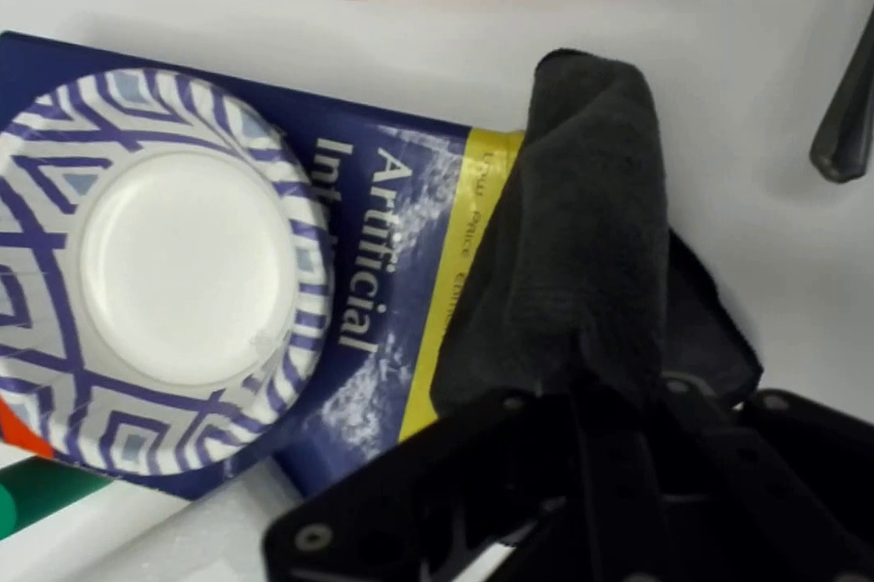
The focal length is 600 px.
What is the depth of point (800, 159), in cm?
25.4
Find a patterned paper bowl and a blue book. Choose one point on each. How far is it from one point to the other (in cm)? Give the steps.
Patterned paper bowl: at (184, 268), depth ≈ 25.4 cm
Blue book: at (387, 244), depth ≈ 24.0 cm
Gap across the image ≈ 8.9 cm
Depth gap = 25.4 - 24.0 = 1.4 cm
Distance = √(gap across the image² + depth gap²) = √(8.9² + 1.4²) = 9.0 cm
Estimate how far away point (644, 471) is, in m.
0.09
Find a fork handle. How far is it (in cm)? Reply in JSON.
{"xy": [856, 99], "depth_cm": 24.7}
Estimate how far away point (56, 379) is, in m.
0.24
